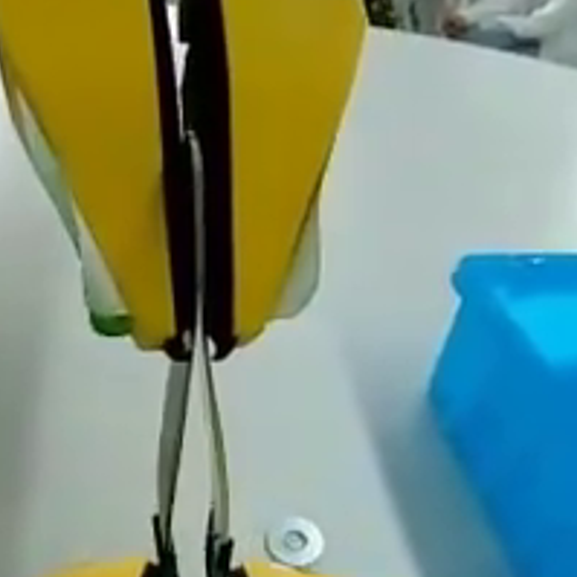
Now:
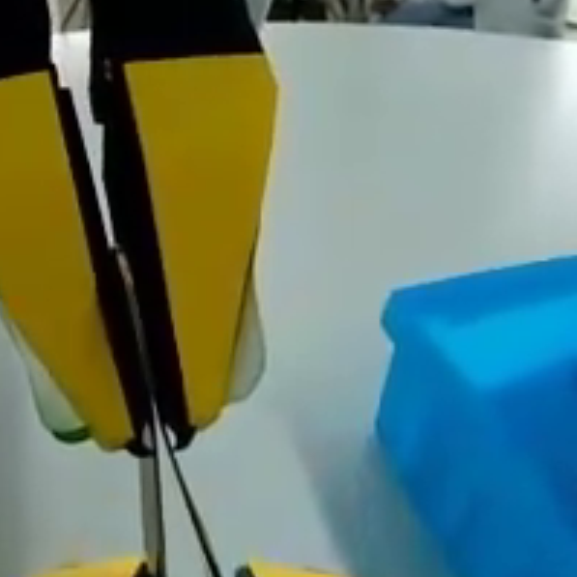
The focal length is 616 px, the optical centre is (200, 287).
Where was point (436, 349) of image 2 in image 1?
[499, 310]
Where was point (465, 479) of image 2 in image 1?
[513, 430]
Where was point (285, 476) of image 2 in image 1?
[341, 419]
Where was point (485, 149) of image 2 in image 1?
[544, 166]
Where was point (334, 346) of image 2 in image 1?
[394, 313]
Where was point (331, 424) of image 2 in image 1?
[387, 380]
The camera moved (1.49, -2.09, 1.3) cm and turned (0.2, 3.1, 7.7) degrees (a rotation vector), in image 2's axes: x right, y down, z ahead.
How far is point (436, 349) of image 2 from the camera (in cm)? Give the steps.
Match in image 1: (499, 310)
Lens distortion: too large to triangulate
Estimated depth: about 15.1 cm
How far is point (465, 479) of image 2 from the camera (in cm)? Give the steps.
Match in image 1: (513, 430)
Lens distortion: too large to triangulate
Estimated depth: about 14.4 cm
